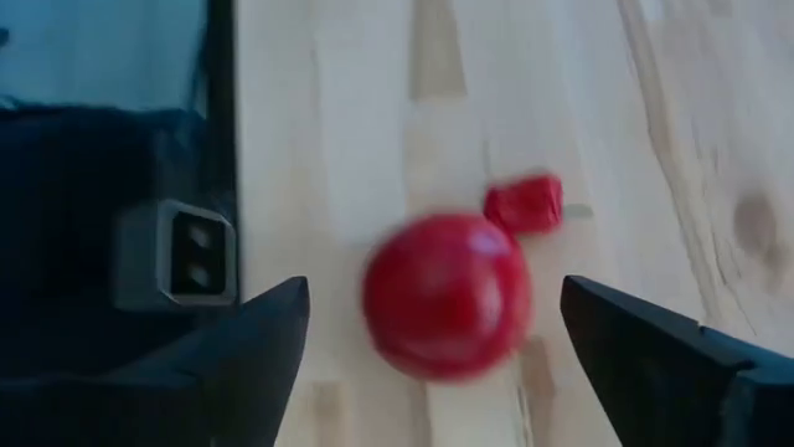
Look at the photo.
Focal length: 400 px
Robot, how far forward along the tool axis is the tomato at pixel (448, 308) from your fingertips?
3 cm
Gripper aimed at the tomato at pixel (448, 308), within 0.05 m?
Yes
